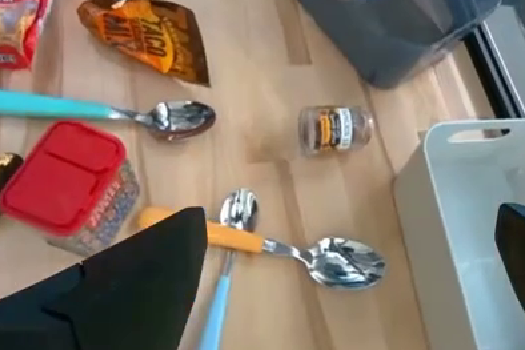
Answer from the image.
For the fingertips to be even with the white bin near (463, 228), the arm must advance 24.8cm.
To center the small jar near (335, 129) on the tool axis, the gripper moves 0.1cm left and 5.0cm down.
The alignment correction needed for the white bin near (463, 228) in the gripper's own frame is 11.6cm right and 14.2cm down.
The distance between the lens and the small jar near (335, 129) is 35.9cm.
